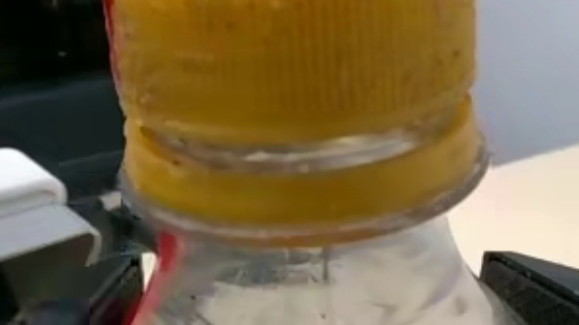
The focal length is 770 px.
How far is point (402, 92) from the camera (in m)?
0.06
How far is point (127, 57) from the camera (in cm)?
6.7
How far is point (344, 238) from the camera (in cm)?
6.6
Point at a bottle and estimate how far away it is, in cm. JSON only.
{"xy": [266, 67], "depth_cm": 6.0}
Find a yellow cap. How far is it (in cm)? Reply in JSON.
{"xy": [305, 30], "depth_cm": 5.9}
